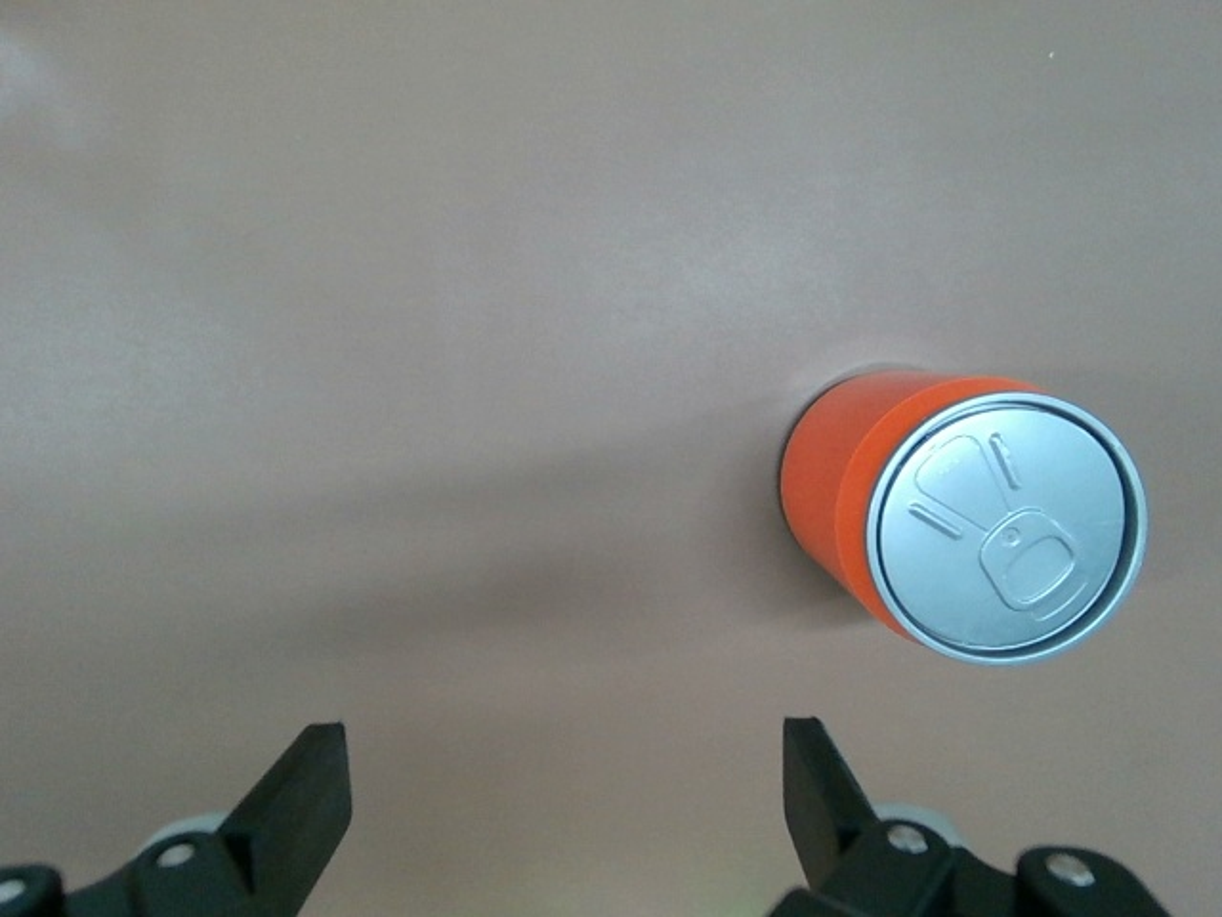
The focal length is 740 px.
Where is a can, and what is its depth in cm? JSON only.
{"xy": [969, 505], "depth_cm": 43.3}
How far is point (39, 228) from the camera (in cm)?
60.9
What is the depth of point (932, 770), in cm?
67.5
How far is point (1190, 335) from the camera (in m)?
0.612
